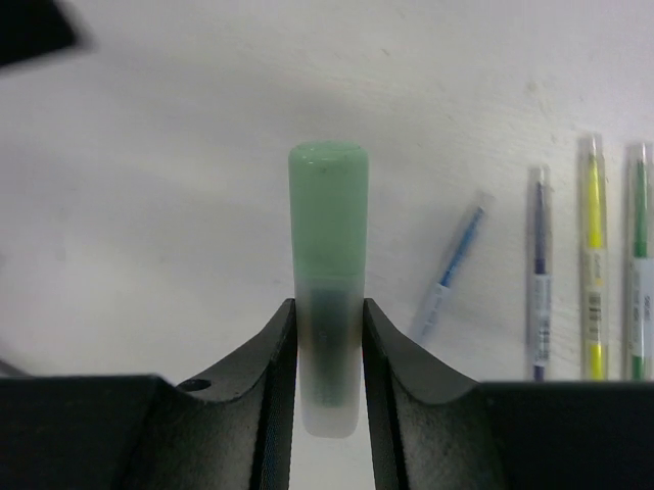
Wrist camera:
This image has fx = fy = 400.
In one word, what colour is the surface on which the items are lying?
White
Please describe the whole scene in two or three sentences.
In the foreground, two black gripper fingers grasp a slim object with a rounded green upper part and a translucent whitish lower part. Behind it, on a pale, plain surface, three pens in blue, yellow and green lie roughly parallel on the right, while another blue pen lies at an angle nearer the centre. A blurred dark shape is partly visible in the upper left corner.
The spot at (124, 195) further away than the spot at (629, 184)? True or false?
true
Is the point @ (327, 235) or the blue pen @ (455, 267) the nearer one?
the point @ (327, 235)
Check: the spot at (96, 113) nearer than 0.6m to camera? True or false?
true
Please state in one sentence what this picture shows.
A black two-fingered gripper holds an upright, green-topped object with a translucent lower part above a pale surface on which several coloured pens are lying.
